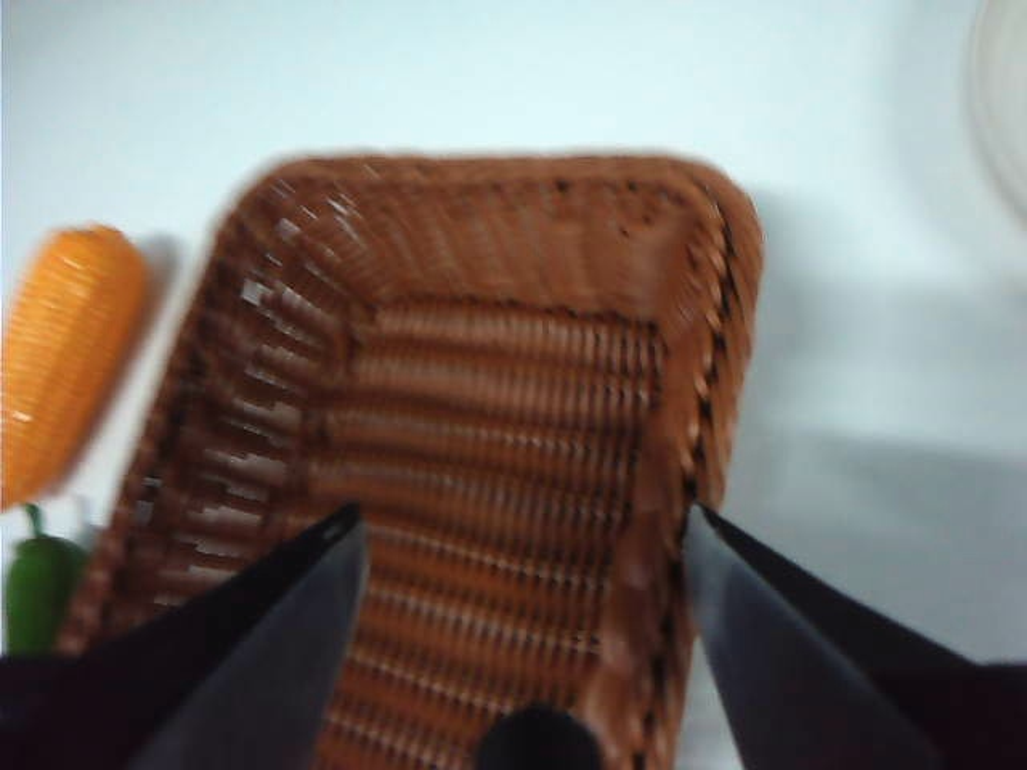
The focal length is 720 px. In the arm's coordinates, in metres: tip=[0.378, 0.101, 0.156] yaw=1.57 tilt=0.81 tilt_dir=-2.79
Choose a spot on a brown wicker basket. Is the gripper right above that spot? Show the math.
Brown wicker basket: at (490, 352)
Going straight down, the gripper lands at: (608, 589)
Error right in the picture ≈ -0.056 m
Error up in the picture ≈ 0.095 m
Picture right, in the arm's axes = (cos(yaw), sin(yaw)) = (cos(1.57), sin(1.57)) = (0.001, 1.000)
Picture up, in the arm's axes = (-sin(yaw), cos(yaw)) = (-1.000, 0.001)
Move = error right × picture right + error up × picture up = -0.056 × (0.001, 1.000) + 0.095 × (-1.000, 0.001) = (-0.095, -0.056) m
New position = tip + move = (0.378, 0.101) + (-0.095, -0.056) = (0.283, 0.045) m
Distance to move = √((-0.095)² + (-0.056)²) = 0.110 m
Lined up (within 0.02 m)? 0.110 ≥ 0.02, so no
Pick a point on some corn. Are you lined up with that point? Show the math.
Corn: at (73, 320)
Going straight down, the gripper lands at: (608, 589)
Error right in the picture ≈ -0.243 m
Error up in the picture ≈ 0.124 m
Picture right, in the arm's axes = (cos(yaw), sin(yaw)) = (cos(1.57), sin(1.57)) = (0.001, 1.000)
Picture up, in the arm's axes = (-sin(yaw), cos(yaw)) = (-1.000, 0.001)
Move = error right × picture right + error up × picture up = -0.243 × (0.001, 1.000) + 0.124 × (-1.000, 0.001) = (-0.124, -0.243) m
New position = tip + move = (0.378, 0.101) + (-0.124, -0.243) = (0.254, -0.142) m
Distance to move = √((-0.124)² + (-0.243)²) = 0.273 m
Lined up (within 0.02 m)? 0.273 ≥ 0.02, so no
